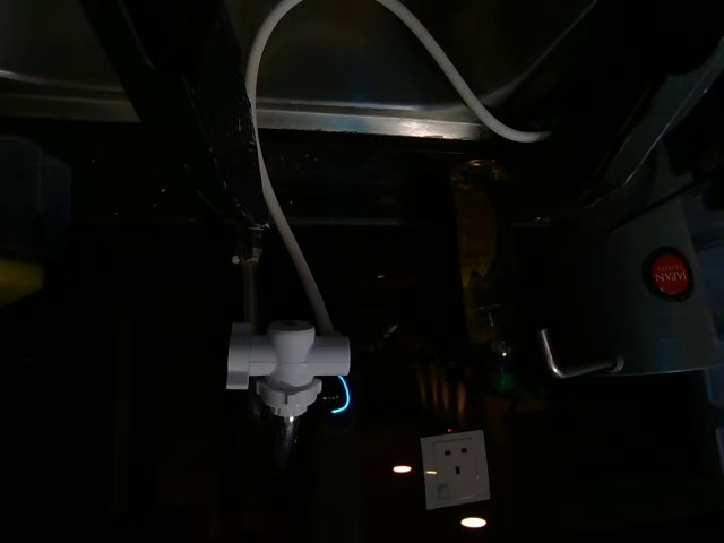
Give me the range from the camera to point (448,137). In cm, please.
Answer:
It's 50.6 cm away.
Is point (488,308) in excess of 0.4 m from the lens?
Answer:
Yes.
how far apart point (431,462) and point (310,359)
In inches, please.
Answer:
They're about 12.6 in apart.
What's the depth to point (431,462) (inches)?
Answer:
The depth is 21.9 in.
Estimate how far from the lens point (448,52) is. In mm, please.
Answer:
The camera is 464 mm from point (448,52).
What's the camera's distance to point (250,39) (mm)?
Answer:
It's roughly 449 mm from the lens.
